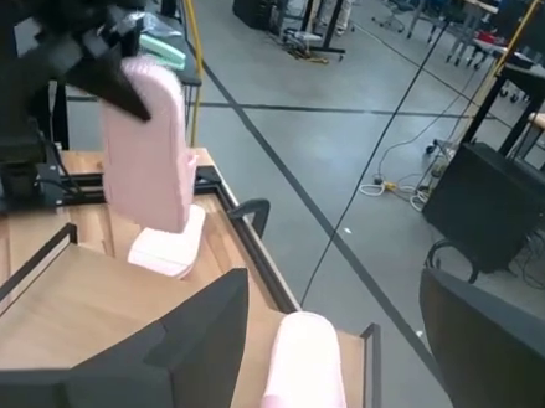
Input: Along the viewing direction, how far away is the spot at pixel 425,236 in m? Number only.
Output: 2.47
Input: For my depth test, please say which of the spot at pixel 518,264 and the spot at pixel 445,308 is the farther object.
Output: spot at pixel 518,264
Input: Compare the spot at pixel 397,141 with the spot at pixel 299,58: which one is closer to the camera?
Output: spot at pixel 397,141
Input: From where this photo was taken, how far away is the spot at pixel 317,24 in m? Number only.
Output: 5.18
Input: For this image, determine the depth of the spot at pixel 411,190. Measure in m. Number only.
Output: 2.89
Input: Next, the distance between the spot at pixel 397,141 and the spot at pixel 518,264. Measure in m. Number only.
Output: 1.49
